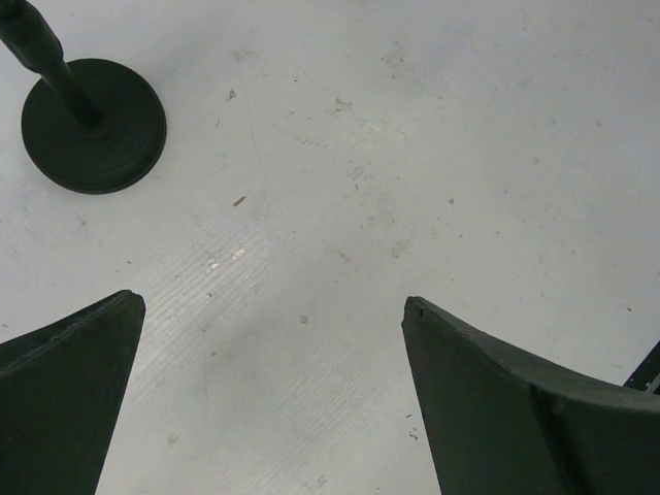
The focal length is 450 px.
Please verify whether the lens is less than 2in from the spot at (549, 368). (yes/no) No.
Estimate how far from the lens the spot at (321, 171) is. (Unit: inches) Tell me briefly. The z-distance from the camera to the spot at (321, 171) is 15.1in.
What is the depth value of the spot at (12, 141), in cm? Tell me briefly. Looking through the camera, the spot at (12, 141) is about 33.1cm away.
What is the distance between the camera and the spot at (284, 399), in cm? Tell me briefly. The spot at (284, 399) appears at a camera distance of 35.2cm.
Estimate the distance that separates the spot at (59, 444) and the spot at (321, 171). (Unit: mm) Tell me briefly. The spot at (59, 444) and the spot at (321, 171) sit about 317mm from each other.
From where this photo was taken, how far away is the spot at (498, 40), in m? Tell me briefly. Looking through the camera, the spot at (498, 40) is about 0.440m away.
